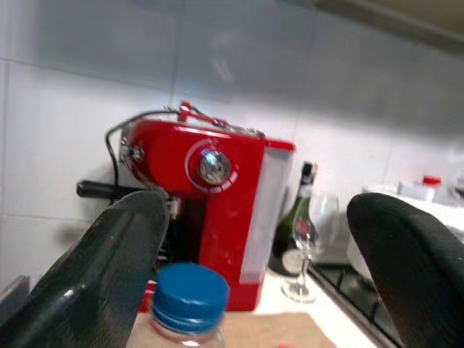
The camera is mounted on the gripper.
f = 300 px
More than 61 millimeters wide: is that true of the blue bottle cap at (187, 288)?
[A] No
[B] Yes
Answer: A
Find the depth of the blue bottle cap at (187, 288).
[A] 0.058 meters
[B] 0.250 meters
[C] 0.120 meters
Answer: C
